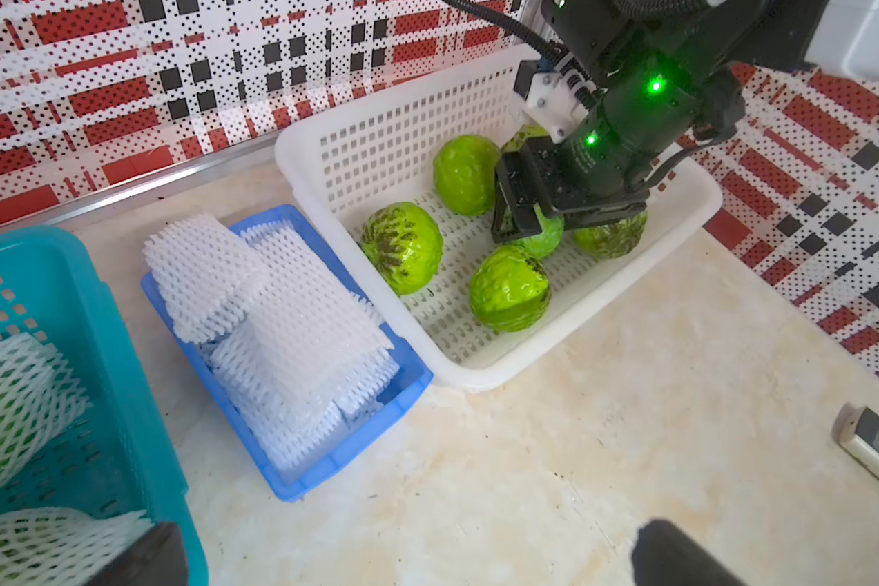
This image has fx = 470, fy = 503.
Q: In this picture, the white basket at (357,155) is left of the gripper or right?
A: left
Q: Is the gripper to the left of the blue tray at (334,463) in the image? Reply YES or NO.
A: NO
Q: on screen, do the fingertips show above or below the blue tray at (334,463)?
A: below
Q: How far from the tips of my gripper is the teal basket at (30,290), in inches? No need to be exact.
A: roughly 13in
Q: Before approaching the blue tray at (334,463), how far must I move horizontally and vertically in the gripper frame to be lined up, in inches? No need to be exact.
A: left by 2in, then down by 6in
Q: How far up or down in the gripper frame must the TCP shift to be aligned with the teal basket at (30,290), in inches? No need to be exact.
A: down by 2in
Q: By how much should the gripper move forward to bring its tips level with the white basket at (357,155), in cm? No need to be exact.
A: roughly 39cm
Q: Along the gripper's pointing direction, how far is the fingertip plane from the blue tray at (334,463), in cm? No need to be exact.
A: roughly 16cm
